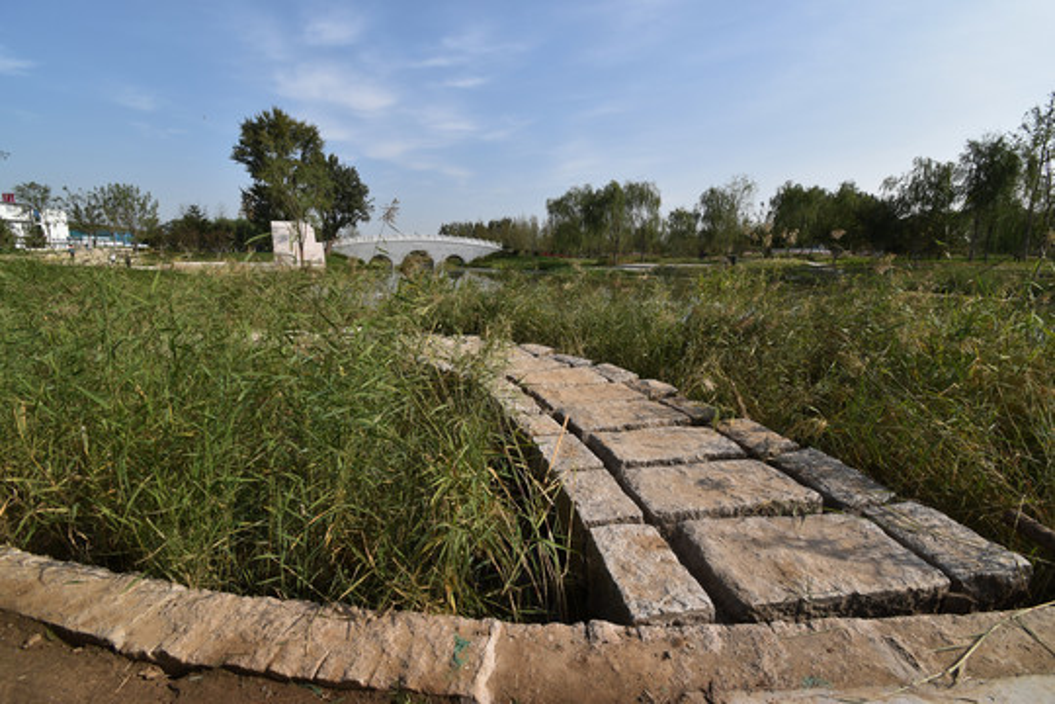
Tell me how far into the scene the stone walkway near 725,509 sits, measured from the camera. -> About 249.0 cm.
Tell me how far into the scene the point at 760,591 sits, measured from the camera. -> About 204.6 cm.
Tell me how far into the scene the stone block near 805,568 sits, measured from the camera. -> About 215.8 cm.
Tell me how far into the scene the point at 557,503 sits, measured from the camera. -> About 263.2 cm.
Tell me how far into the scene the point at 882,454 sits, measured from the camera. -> About 303.9 cm.
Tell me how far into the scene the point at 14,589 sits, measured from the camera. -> About 205.6 cm.
